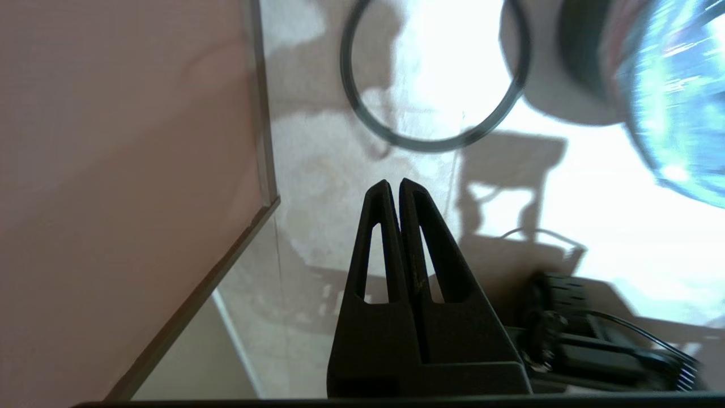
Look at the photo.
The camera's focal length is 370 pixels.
**Figure out whether the surface at [621, 256] or the surface at [149, 117] is nearer the camera. Reply in plain English.**
The surface at [149, 117], by the look of it.

**distance camera the surface at [294, 357]
Reply in plain English.**
Close to 0.875 meters.

**From the camera's point of view, is the surface at [637, 83] more than 0.1 meters away?**
Yes.

**In terms of distance to the camera, which is greater: the surface at [702, 339] or the surface at [593, 167]? Reply in plain English.**
My answer is the surface at [702, 339].

**In this picture, how far from the camera is the surface at [31, 59]? Reply in plain English.**
The surface at [31, 59] sits about 0.235 meters away.

**Roughly how far is the surface at [294, 357] from the surface at [702, 339] in the actual scene? Reply in plain English.**
Roughly 0.810 meters in a straight line.

